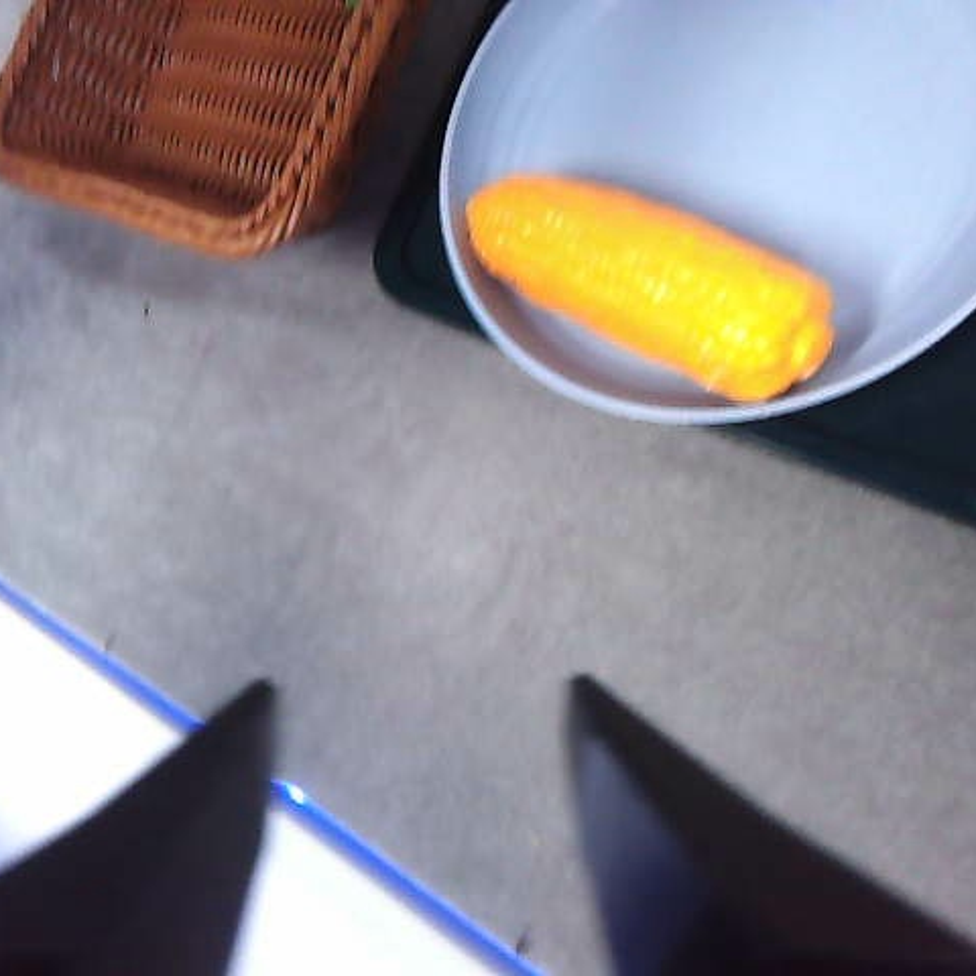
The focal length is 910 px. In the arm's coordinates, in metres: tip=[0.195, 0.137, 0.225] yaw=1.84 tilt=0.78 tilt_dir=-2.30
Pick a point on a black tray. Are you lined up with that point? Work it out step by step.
Black tray: pixel (950, 432)
Where the gripper would land if lowered vertically: (715, 725)
Offset right in the picture ~ 0.076 m
Offset up in the picture ~ 0.086 m
Picture right, in the arm's axes = (cos(yaw), sin(yaw)) = (cos(1.84), sin(1.84)) = (-0.266, 0.964)
Picture up, in the arm's axes = (-sin(yaw), cos(yaw)) = (-0.964, -0.266)
Move = offset right * picture right + offset up * picture up = 0.076 * (-0.266, 0.964) + 0.086 * (-0.964, -0.266) = (-0.103, 0.050) m
Goal = tip + move = (0.195, 0.137) + (-0.103, 0.050) = (0.092, 0.187) m
Distance to move = sqrt((-0.103)**2 + 0.050**2) = 0.114 m
Lined up (within 0.02 m)? 0.114 >= 0.02, so no
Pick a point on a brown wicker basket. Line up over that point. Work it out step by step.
Brown wicker basket: pixel (200, 123)
Where the gripper would land if lowered vertically: (715, 725)
Offset right in the picture ~ -0.212 m
Offset up in the picture ~ 0.277 m
Picture right, in the arm's axes = (cos(yaw), sin(yaw)) = (cos(1.84), sin(1.84)) = (-0.266, 0.964)
Picture up, in the arm's axes = (-sin(yaw), cos(yaw)) = (-0.964, -0.266)
Move = offset right * picture right + offset up * picture up = -0.212 * (-0.266, 0.964) + 0.277 * (-0.964, -0.266) = (-0.211, -0.278) m
Goal = tip + move = (0.195, 0.137) + (-0.211, -0.278) = (-0.016, -0.141) m
Distance to move = sqrt((-0.211)**2 + (-0.278)**2) = 0.349 m
Already lined up (within 0.02 m)? 0.349 >= 0.02, so no
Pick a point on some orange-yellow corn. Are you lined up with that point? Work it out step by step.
Orange-yellow corn: pixel (665, 283)
Where the gripper would land if lowered vertically: (715, 725)
Offset right in the picture ~ 0.005 m, after correcting for the viewing angle (in raw pixels, the point is left of the landing spot)
Offset up in the picture ~ 0.130 m
Picture right, in the arm's axes = (cos(yaw), sin(yaw)) = (cos(1.84), sin(1.84)) = (-0.266, 0.964)
Picture up, in the arm's axes = (-sin(yaw), cos(yaw)) = (-0.964, -0.266)
Move = offset right * picture right + offset up * picture up = 0.005 * (-0.266, 0.964) + 0.130 * (-0.964, -0.266) = (-0.127, -0.030) m
Goal = tip + move = (0.195, 0.137) + (-0.127, -0.030) = (0.068, 0.107) m
Distance to move = sqrt((-0.127)**2 + (-0.030)**2) = 0.130 m
Lined up (within 0.02 m)? 0.130 >= 0.02, so no
